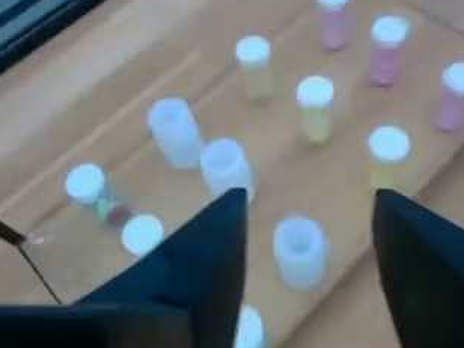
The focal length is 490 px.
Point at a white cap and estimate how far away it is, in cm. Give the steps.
Location: (389, 142)
Endpoints: (368, 144), (410, 144)
Apparent span = 410 - 368 = 42 px
Real span ≈ 2.8 cm
Distance from the camera = focal length × real span / apparent span = 490 × 2.8 / 42 = 32.7 cm
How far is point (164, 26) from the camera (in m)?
0.560
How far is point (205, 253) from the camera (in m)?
0.074
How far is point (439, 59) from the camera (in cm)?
43.8
